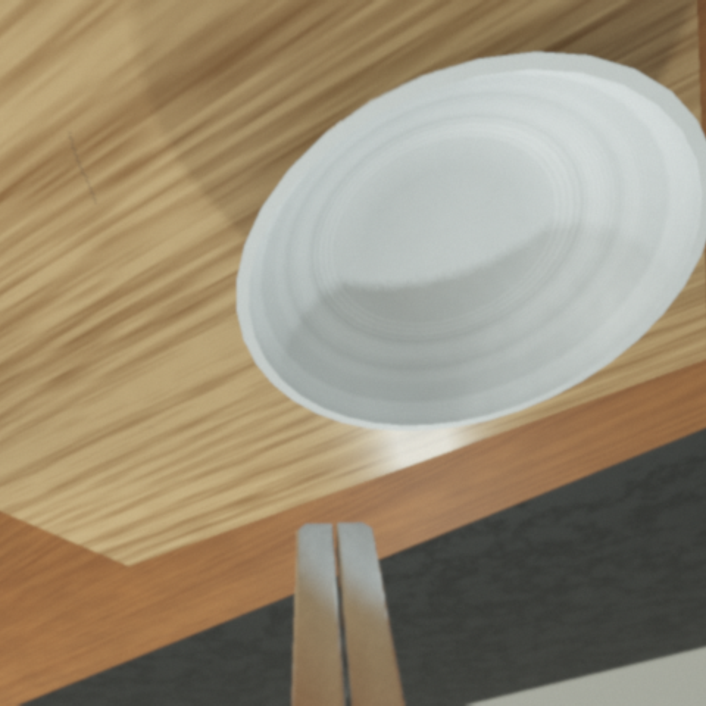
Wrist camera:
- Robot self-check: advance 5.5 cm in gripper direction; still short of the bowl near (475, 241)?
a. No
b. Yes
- b. Yes
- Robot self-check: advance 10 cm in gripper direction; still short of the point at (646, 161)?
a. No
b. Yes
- a. No
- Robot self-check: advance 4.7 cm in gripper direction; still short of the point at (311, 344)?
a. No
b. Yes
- b. Yes
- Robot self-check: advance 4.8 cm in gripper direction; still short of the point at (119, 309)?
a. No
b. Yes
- b. Yes
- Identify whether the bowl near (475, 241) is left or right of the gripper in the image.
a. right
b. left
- a. right
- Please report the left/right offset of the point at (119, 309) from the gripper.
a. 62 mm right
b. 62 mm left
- b. 62 mm left
